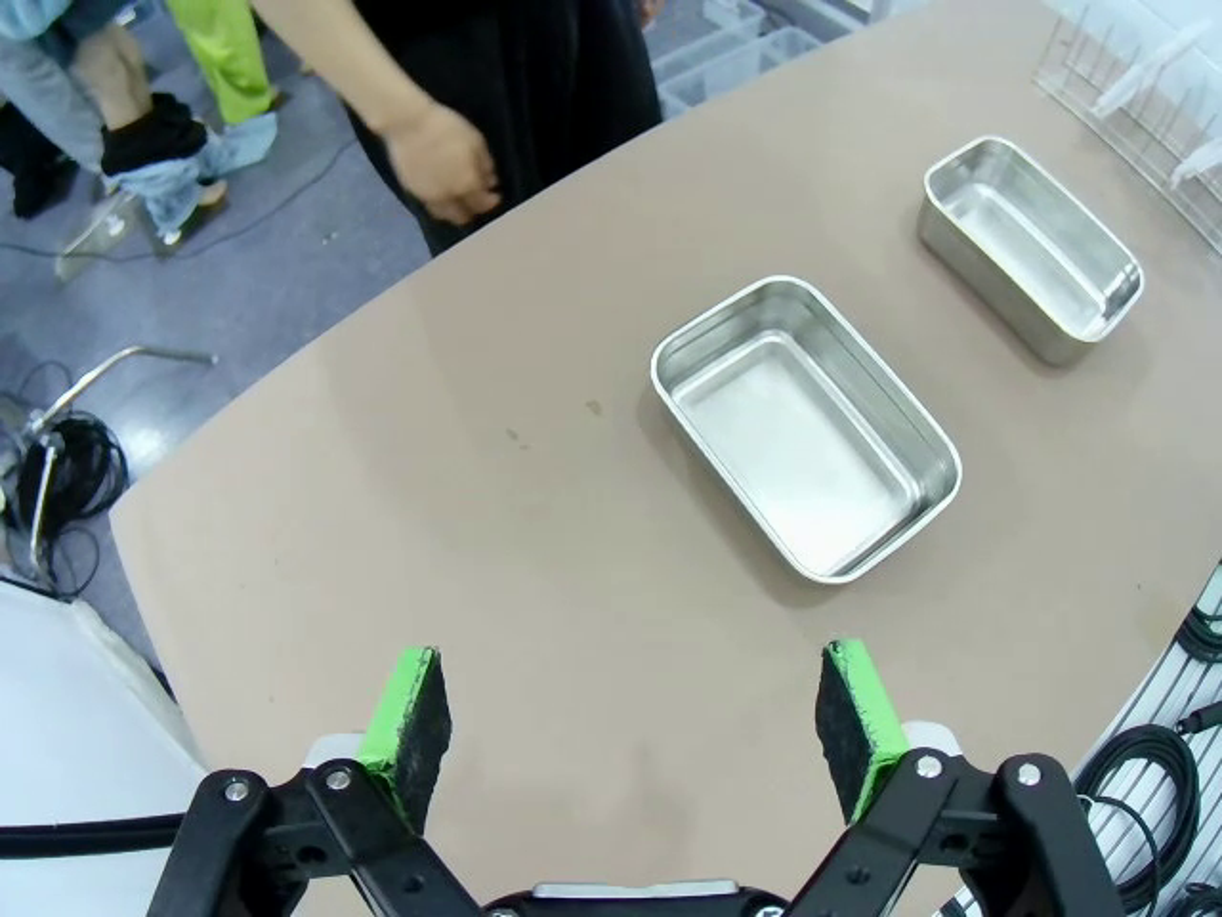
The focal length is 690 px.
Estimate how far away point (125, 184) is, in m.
1.511
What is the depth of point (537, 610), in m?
0.423
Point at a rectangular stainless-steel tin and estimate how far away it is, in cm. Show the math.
Position in the image: (804, 421)
Opposite edges: (730, 484), (882, 362)
Span in pixels = √((882 − 730)² + (484 − 362)²) = 195 px
Physical span ≈ 12.4 cm
Distance = focal length × physical span ÷ span in pixels = 690 × 12.4 ÷ 195 = 43.9 cm
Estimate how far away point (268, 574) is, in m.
0.443
